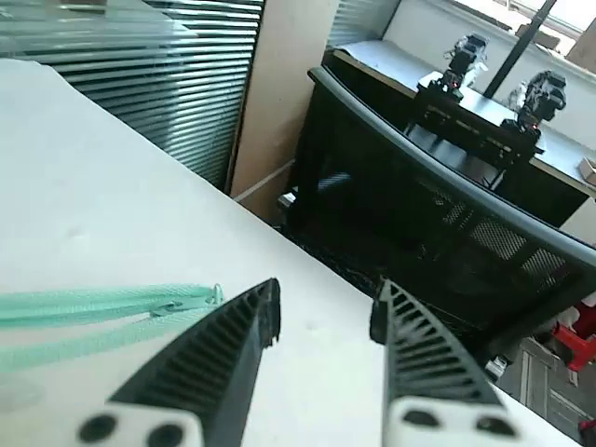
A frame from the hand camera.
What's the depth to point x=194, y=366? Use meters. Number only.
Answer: 0.092
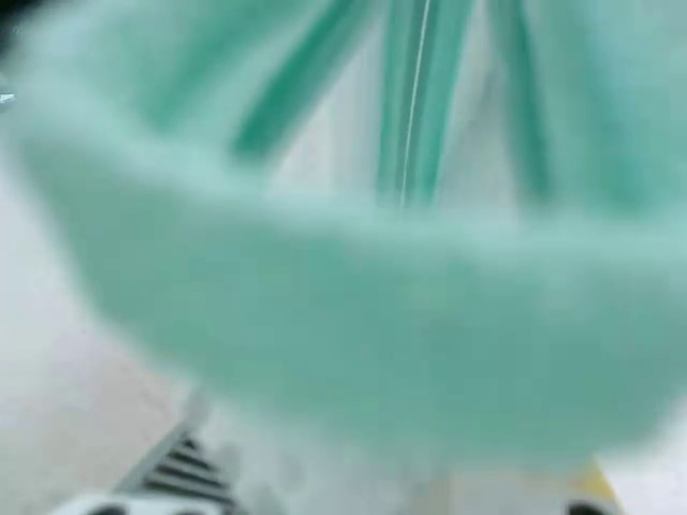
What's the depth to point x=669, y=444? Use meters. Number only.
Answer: 0.211
